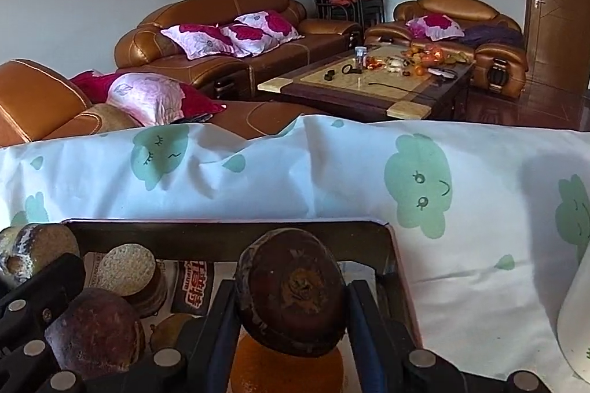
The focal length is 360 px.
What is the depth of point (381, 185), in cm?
20.7
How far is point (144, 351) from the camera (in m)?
0.14
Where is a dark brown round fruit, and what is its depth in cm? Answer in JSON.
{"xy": [288, 276], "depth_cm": 10.4}
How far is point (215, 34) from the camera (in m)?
2.23
